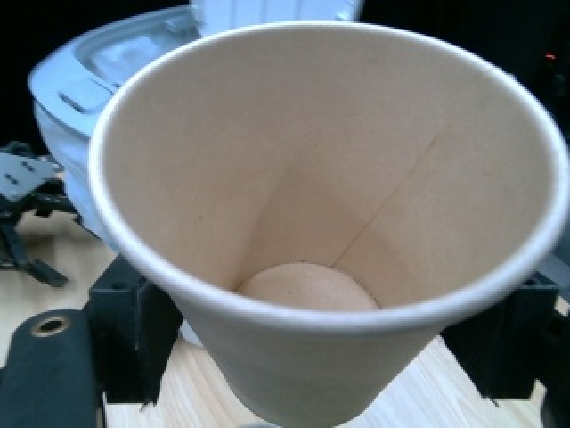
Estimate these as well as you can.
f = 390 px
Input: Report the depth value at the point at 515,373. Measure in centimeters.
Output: 7.5
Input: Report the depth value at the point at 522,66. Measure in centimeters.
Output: 148.1
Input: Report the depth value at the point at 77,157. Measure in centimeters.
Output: 23.2
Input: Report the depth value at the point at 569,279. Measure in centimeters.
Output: 130.8
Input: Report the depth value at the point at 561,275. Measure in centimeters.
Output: 131.5
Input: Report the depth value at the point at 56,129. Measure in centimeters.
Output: 22.4
